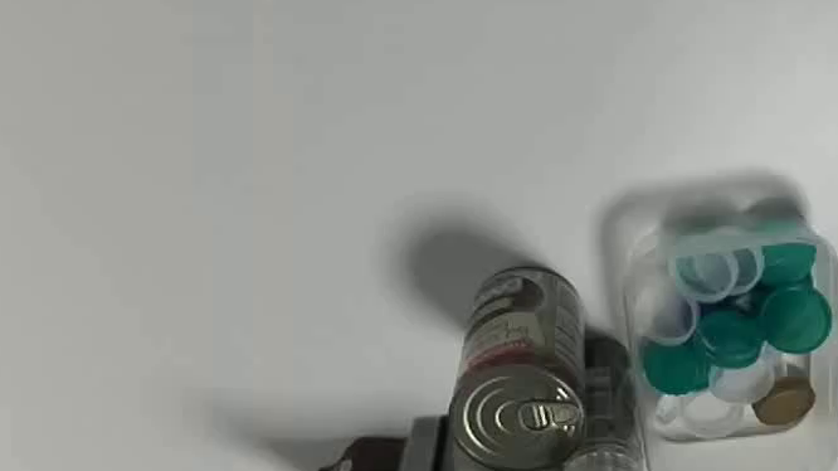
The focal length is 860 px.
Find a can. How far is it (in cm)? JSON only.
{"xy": [520, 373], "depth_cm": 44.4}
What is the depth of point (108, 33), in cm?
46.7
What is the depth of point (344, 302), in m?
0.553
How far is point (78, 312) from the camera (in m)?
0.570
